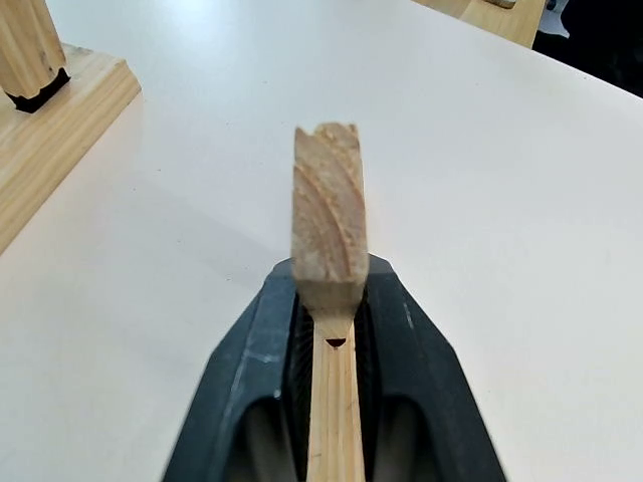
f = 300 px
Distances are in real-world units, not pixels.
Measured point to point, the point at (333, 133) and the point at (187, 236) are 14 cm apart.
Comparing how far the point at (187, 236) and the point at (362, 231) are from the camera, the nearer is the point at (362, 231).
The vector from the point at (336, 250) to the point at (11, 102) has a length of 25 cm.
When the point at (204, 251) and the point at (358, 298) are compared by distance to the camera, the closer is the point at (358, 298).
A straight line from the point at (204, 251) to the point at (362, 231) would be 14 cm long.
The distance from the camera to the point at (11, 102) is 18 cm.
